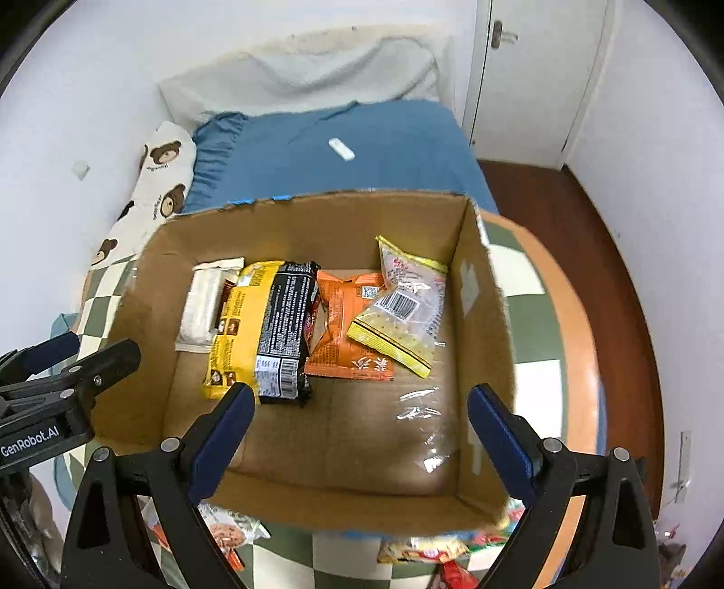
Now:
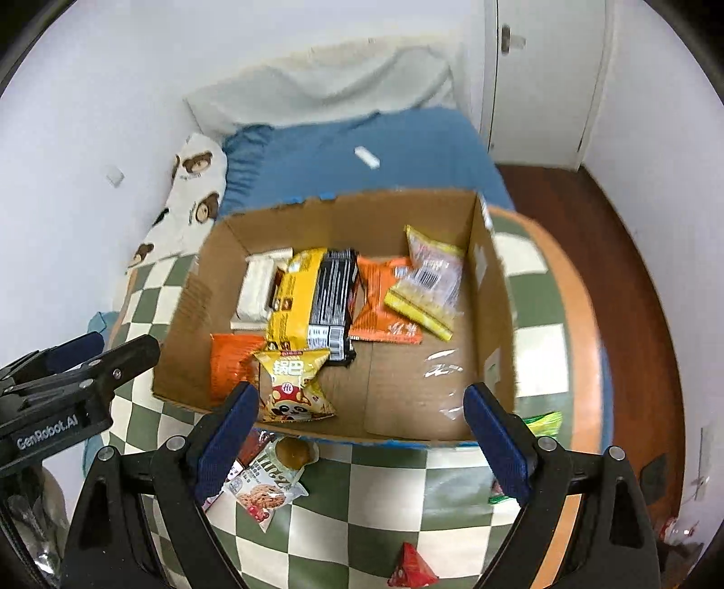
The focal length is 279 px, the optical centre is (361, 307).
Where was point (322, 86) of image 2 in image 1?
[300, 74]
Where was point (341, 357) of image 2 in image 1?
[295, 395]
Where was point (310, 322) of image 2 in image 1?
[259, 351]
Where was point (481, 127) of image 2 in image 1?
[463, 122]
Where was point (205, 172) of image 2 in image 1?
[172, 163]
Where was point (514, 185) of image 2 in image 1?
[496, 184]
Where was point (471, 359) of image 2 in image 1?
[453, 399]
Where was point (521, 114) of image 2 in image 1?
[506, 111]
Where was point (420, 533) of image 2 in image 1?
[391, 580]
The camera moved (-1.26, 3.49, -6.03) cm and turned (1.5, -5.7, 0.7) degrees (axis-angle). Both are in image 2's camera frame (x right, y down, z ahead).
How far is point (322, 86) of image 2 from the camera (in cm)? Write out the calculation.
In image 1: (300, 74)
Lens distortion: too large to triangulate
Estimated depth ≈ 117.8 cm
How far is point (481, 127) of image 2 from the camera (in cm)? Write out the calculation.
In image 1: (463, 122)
Lens distortion: too large to triangulate
Estimated depth ≈ 143.7 cm
